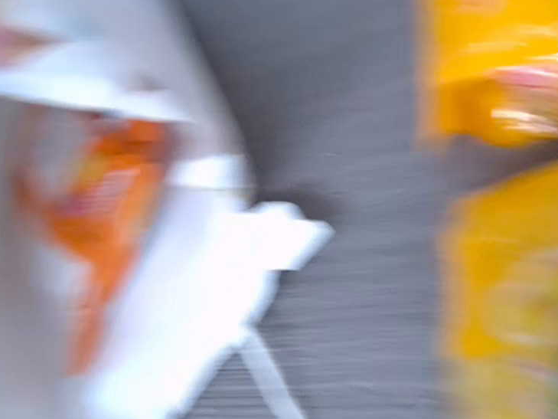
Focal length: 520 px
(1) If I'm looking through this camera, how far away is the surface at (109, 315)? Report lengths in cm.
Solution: 32.6 centimetres
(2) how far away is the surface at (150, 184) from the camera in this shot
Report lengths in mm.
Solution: 307 millimetres
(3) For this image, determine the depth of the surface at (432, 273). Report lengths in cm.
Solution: 22.6 centimetres
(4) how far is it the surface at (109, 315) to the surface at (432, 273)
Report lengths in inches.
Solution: 7.9 inches
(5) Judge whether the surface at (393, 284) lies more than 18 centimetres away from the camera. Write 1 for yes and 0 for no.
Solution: 1
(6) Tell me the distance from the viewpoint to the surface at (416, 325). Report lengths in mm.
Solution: 224 millimetres
